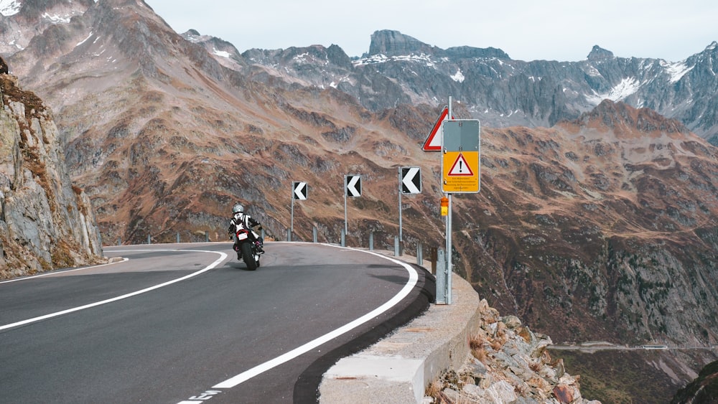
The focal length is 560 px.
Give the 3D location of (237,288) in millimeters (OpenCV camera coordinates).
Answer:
(-2525, 1802, 11602)

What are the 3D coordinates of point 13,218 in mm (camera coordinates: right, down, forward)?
(-11359, 543, 18375)

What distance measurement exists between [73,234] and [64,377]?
20555mm

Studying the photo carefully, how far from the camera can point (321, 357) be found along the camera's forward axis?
5898mm

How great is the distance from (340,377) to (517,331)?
937 centimetres

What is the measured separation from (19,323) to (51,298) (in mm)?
2727

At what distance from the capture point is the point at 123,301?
991cm

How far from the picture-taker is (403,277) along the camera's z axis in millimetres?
12953

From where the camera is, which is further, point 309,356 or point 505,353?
point 505,353

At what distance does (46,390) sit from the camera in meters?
5.01

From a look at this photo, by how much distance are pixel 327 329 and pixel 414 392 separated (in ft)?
9.14

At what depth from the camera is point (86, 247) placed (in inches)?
978

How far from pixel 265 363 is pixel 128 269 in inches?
488

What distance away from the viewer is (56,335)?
7.17 m

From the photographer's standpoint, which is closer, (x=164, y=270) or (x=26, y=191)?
(x=164, y=270)

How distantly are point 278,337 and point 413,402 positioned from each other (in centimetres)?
303

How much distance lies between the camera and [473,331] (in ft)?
27.9

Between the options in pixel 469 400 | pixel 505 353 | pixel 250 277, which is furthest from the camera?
pixel 250 277

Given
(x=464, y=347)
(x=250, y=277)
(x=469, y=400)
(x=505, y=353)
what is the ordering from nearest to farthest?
(x=469, y=400) → (x=464, y=347) → (x=505, y=353) → (x=250, y=277)

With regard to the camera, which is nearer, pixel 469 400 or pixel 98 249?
pixel 469 400

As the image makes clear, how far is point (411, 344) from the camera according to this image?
634 cm

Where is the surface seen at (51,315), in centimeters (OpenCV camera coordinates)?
(-471, 174, 856)

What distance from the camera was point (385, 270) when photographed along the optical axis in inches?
578
